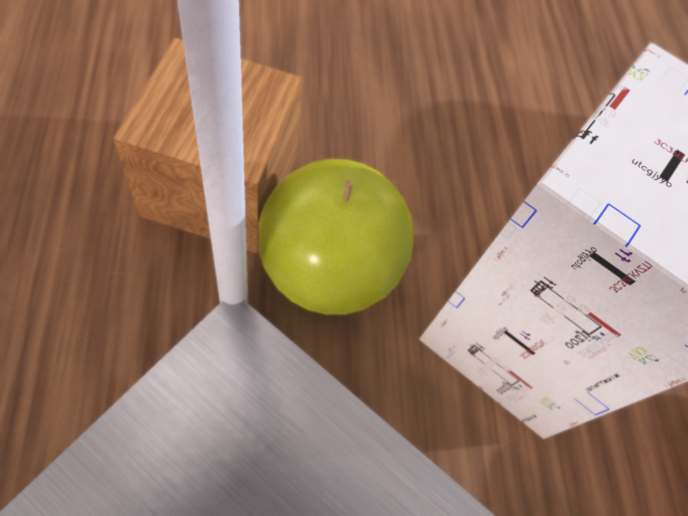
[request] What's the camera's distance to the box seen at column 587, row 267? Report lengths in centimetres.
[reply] 15.6 cm
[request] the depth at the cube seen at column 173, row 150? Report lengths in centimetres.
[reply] 21.5 cm
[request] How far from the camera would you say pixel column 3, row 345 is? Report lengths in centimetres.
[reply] 23.0 cm
